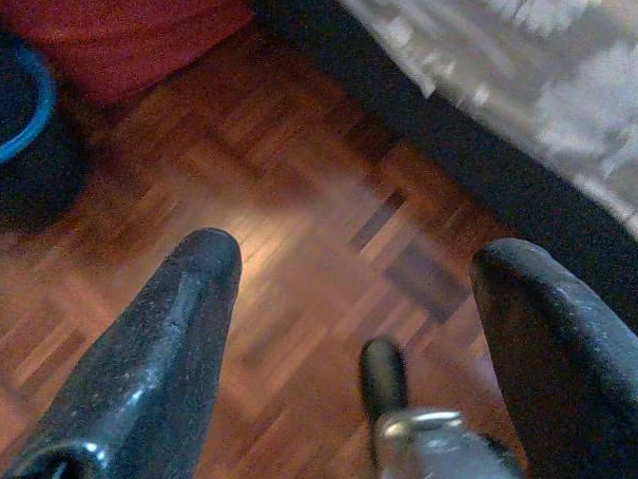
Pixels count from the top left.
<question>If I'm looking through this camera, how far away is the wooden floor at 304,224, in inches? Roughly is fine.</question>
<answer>28</answer>
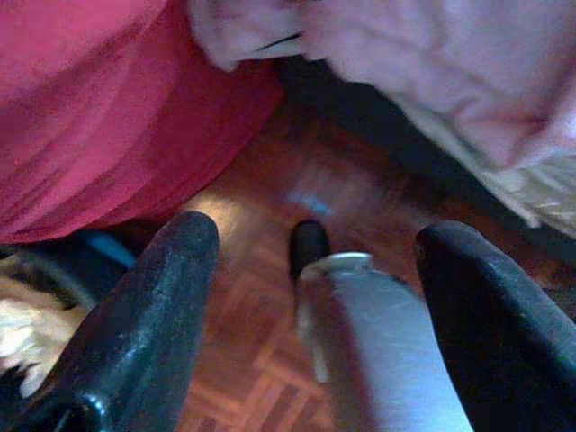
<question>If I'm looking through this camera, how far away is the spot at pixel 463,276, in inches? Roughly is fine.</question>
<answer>3</answer>
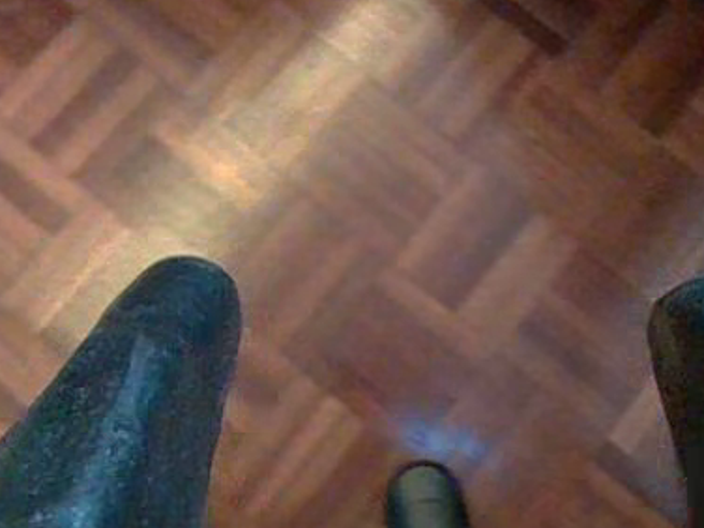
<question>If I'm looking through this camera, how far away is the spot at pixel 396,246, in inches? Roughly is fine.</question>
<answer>28</answer>
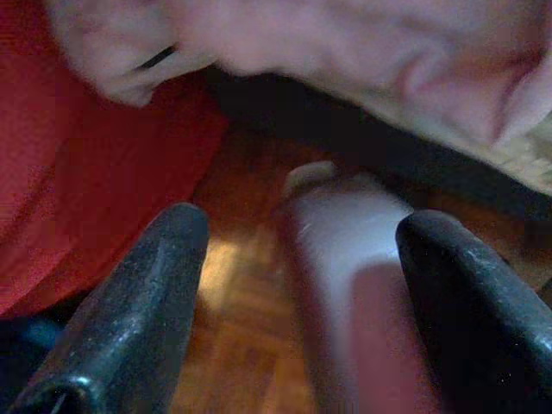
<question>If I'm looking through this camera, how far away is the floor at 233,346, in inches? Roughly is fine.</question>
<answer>21</answer>
